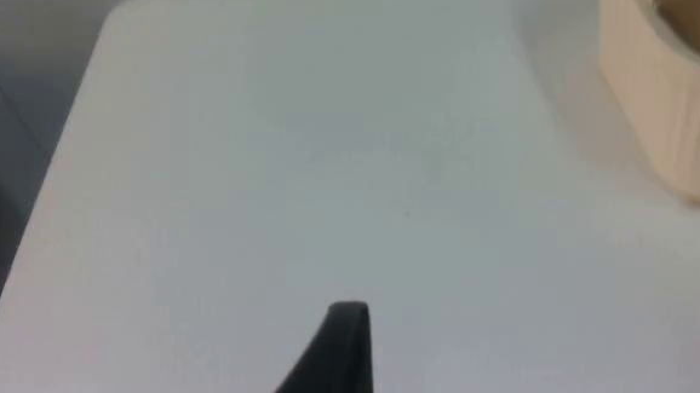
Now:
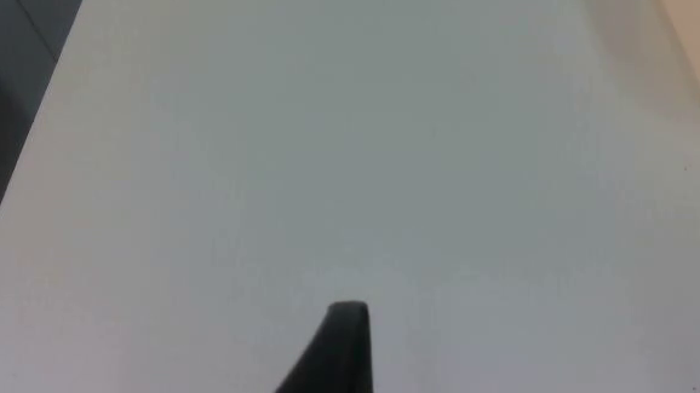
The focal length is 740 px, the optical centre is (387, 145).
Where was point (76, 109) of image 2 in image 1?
[73, 217]
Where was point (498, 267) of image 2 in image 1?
[474, 348]
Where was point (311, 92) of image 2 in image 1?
[294, 188]
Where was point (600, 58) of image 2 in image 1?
[558, 142]
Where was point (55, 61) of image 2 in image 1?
[47, 163]
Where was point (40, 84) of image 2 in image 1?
[33, 185]
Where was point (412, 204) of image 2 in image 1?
[392, 291]
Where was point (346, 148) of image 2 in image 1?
[329, 240]
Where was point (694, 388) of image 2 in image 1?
out of view
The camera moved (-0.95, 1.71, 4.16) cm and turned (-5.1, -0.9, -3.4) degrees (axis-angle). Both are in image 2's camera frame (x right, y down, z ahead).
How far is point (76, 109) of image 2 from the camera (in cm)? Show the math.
Same point in image 1: (73, 217)
Lens distortion: small
Without the rotation = (73, 217) rotated by (5.1, 0.9, 3.4) degrees = (86, 133)
Disparity in y = 133 - 109 = 24 px
Pixels from centre = 133 - 145 = -12 px
Depth = (focal length · move down - pixels from centre · move ahead) / disparity = (740 · 1.71 - (-12) · 4.16) / 24 = (1265.4 - (-49.92)) / 24 = 1315.32 / 24 = 54.8 cm
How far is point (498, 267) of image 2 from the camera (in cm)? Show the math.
Same point in image 1: (474, 348)
Lens distortion: small
Without the rotation = (474, 348) rotated by (5.1, 0.9, 3.4) degrees = (474, 284)
Disparity in x = 474 - 498 = -24 px
Pixels from centre = 474 - 387 = 87 px
Depth = (focal length · move right - pixels from centre · move ahead) / disparity = (740 · (-0.95) - 87 · 4.16) / (-24) = (-703 - 361.92) / (-24) = -1064.92 / (-24) = 44.4 cm
